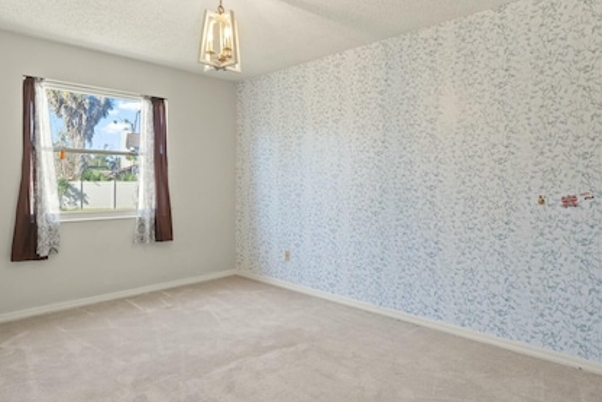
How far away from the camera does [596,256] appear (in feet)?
8.91

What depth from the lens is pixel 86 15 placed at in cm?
318

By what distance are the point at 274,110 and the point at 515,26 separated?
263 cm

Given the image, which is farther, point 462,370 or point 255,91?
point 255,91

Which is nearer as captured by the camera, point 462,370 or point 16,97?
point 462,370

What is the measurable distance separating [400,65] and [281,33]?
107 centimetres

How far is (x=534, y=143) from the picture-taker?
2937 mm

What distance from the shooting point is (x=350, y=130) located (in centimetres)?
409

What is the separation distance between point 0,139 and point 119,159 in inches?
41.9

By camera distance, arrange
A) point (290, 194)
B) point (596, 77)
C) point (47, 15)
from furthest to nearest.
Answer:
point (290, 194) > point (47, 15) > point (596, 77)

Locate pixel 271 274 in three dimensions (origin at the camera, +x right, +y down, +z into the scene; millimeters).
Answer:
(-348, 843, 4983)

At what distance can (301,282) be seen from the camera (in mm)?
4641

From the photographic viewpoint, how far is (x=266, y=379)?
8.56ft

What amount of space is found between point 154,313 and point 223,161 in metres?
2.08

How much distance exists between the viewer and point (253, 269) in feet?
17.1

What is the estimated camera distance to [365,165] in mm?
3967

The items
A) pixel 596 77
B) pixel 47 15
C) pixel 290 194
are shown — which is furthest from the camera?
pixel 290 194

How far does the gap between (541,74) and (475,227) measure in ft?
3.83

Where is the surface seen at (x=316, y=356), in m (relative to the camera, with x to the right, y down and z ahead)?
(0.10, 1.06, 2.96)

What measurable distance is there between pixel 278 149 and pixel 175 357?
2.58 meters

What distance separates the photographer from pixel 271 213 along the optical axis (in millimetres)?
4943

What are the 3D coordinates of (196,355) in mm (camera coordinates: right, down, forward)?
(-724, 1057, 2965)

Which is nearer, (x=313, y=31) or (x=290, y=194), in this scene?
(x=313, y=31)
